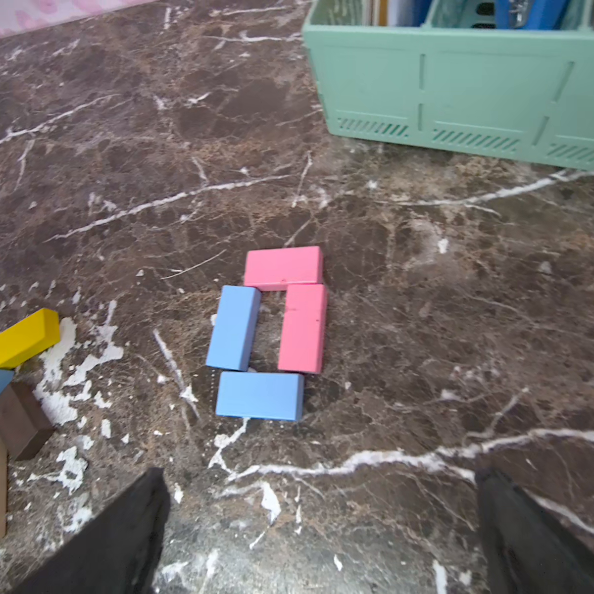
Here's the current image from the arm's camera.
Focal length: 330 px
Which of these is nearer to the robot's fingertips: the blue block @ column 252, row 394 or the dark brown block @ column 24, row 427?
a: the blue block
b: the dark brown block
a
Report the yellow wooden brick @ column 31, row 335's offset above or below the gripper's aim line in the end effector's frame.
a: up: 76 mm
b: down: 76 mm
b
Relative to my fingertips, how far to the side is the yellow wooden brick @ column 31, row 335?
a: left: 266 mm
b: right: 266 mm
a
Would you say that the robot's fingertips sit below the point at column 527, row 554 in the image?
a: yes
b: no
b
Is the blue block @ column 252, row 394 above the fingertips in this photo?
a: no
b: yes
b
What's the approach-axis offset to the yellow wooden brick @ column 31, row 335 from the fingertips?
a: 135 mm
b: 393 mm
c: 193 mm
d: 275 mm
c
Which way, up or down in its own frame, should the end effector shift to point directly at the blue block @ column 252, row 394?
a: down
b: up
a
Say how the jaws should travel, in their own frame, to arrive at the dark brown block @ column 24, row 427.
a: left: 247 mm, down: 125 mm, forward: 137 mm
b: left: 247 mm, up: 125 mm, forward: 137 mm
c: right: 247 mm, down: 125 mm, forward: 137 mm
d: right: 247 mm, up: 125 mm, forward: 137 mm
a
